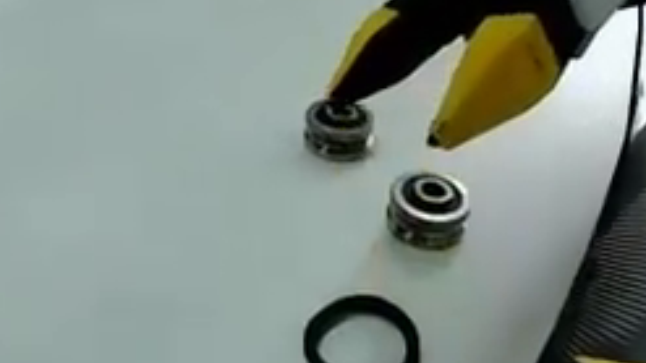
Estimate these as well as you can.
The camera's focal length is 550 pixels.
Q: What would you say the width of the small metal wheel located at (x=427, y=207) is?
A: approx. 4.0 centimeters
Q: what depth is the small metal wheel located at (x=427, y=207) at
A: approx. 26.0 centimeters
